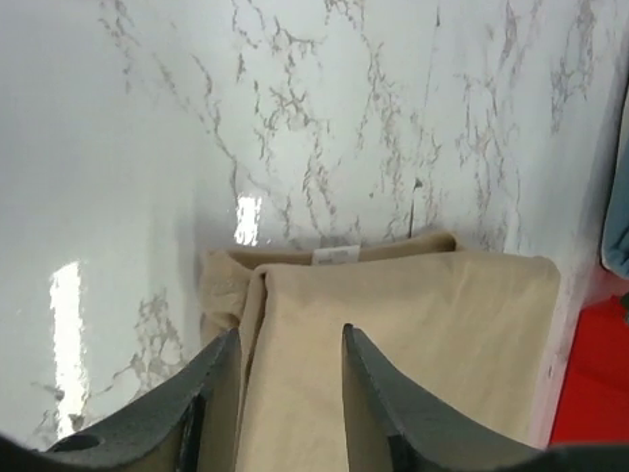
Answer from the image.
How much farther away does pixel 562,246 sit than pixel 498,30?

12.6 centimetres.

